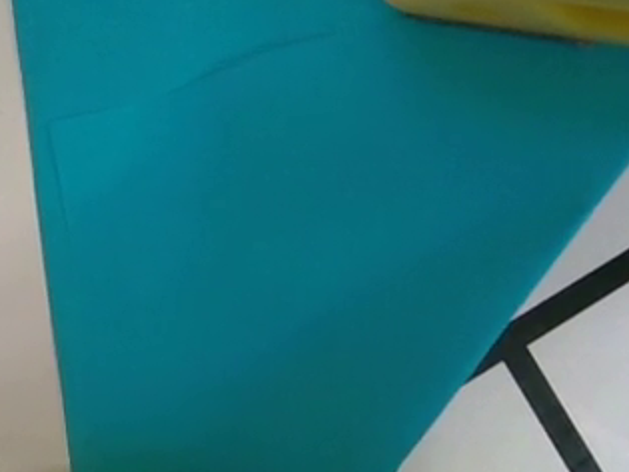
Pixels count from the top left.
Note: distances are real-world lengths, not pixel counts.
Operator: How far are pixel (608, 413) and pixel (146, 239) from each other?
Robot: 6.7 centimeters
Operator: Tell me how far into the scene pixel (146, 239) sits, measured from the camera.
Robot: 9.3 centimeters
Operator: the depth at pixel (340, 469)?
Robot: 8.5 centimeters
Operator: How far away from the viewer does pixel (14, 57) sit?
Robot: 10.7 centimeters
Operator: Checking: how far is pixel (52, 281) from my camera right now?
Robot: 10.2 centimeters
